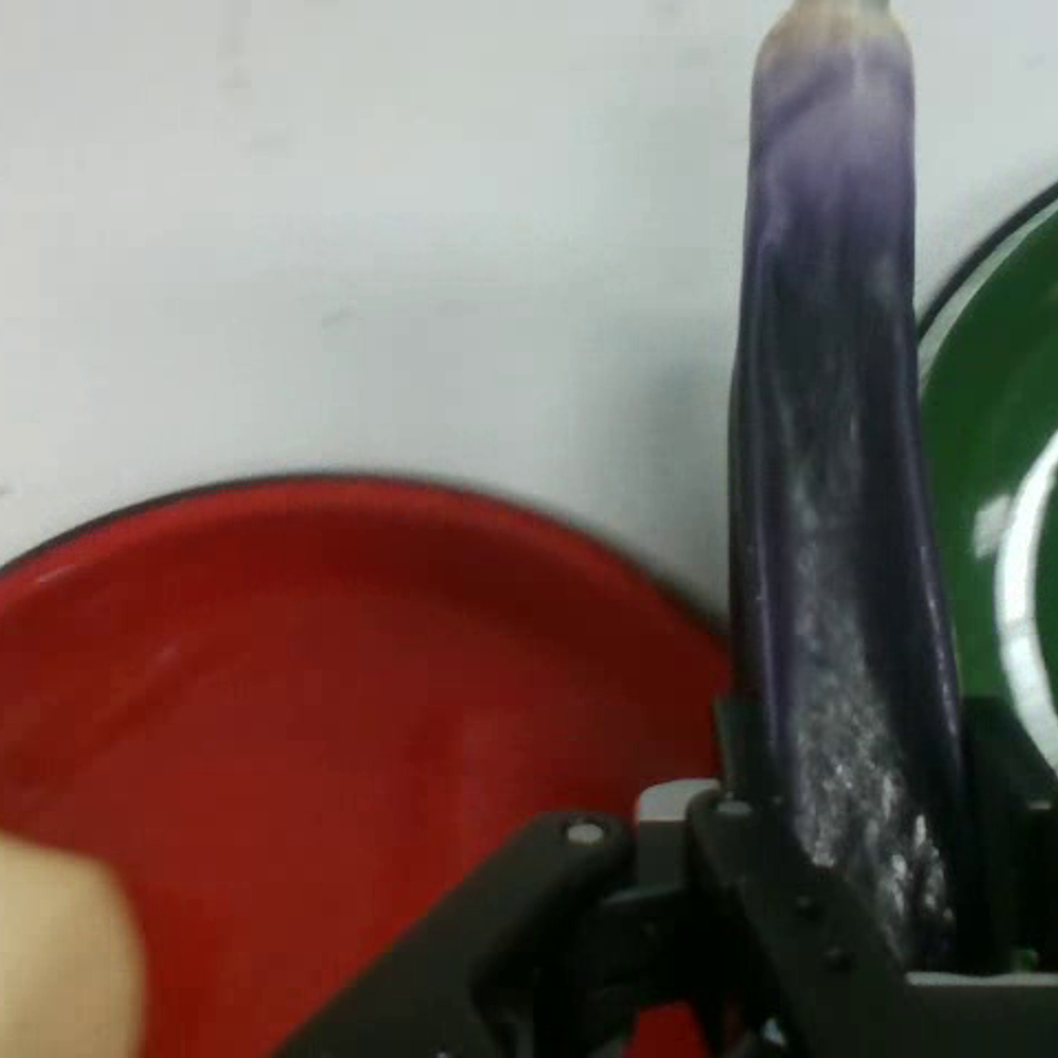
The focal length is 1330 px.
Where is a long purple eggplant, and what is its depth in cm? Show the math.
Location: (838, 596)
Edge pixels: (732, 494), (925, 479)
Apparent size = √((925 − 732)² + (494 − 479)²) = 194 px
Physical size ≈ 2.7 cm
Distance from the camera = focal length × physical size ÷ apparent size = 1330 × 2.7 ÷ 194 = 18.5 cm
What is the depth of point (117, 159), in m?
0.359
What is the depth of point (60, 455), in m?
0.330
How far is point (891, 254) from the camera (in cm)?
19.4
